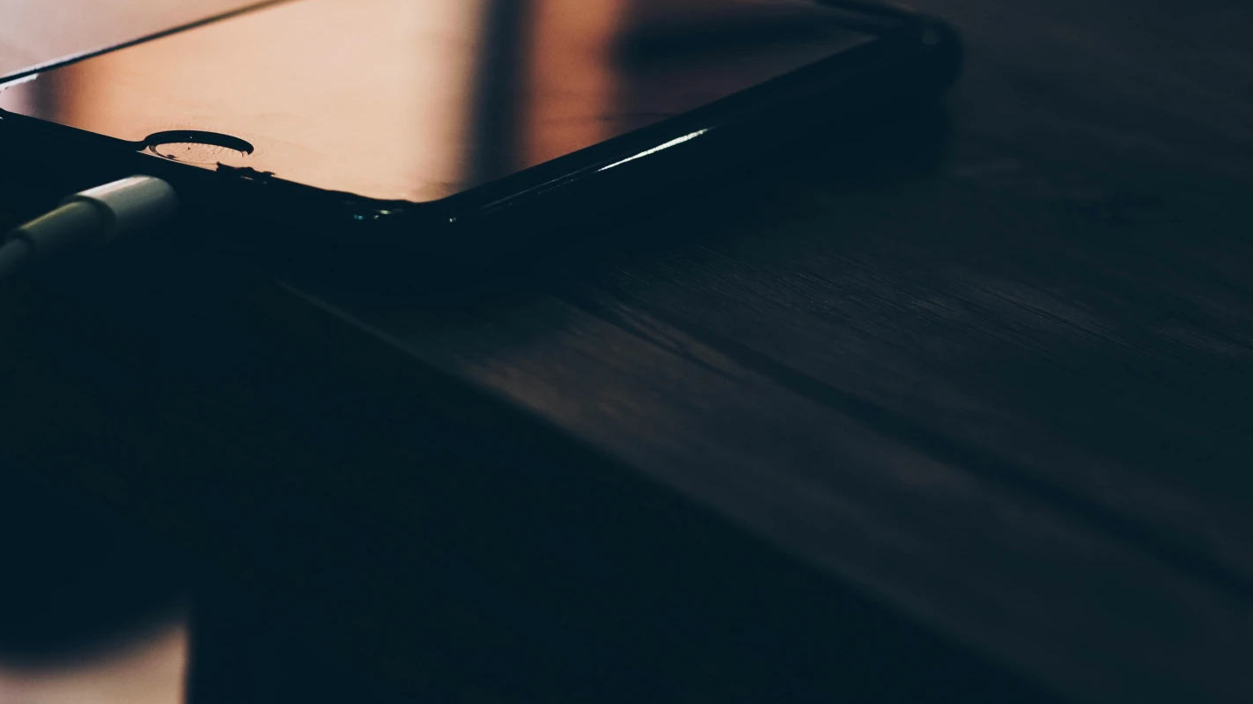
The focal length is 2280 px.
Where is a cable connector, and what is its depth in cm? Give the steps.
Location: (101, 216)
Edges: (14, 236), (177, 193)
Span in the image = √((177 − 14)² + (236 − 193)²) = 169 px
True span ≈ 1.9 cm
Depth = focal length × true span ÷ span in the image = 2280 × 1.9 ÷ 169 = 25.6 cm
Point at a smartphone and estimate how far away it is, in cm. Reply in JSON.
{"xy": [466, 91], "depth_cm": 29.6}
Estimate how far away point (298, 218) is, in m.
0.253
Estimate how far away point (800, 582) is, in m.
0.214
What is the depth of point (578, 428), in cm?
23.0
